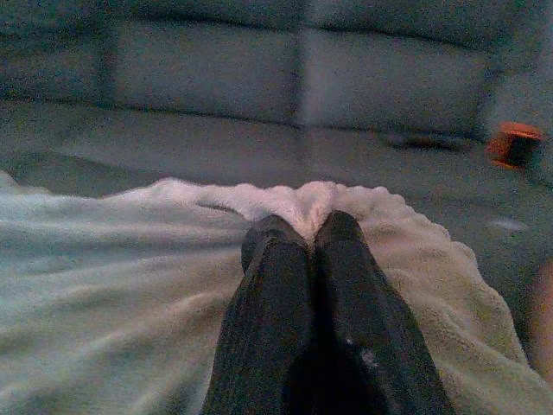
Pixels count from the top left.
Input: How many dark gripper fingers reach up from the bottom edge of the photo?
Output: Two dark gripper fingers reach up from the bottom edge.
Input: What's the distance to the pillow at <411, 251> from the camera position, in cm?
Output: Its depth is about 11.2 cm.
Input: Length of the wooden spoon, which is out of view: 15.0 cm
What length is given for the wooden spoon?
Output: The wooden spoon's length is given as 15.0 cm.
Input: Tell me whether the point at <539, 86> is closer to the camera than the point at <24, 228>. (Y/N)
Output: N
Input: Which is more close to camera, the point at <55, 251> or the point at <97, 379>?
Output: The point at <97, 379>.
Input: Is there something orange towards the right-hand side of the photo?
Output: Yes, there is.
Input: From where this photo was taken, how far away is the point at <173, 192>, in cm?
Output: Close to 13.3 cm.
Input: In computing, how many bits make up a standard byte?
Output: A standard byte is made up of eight bits.
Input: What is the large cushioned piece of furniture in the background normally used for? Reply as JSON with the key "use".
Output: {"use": "sitting on"}
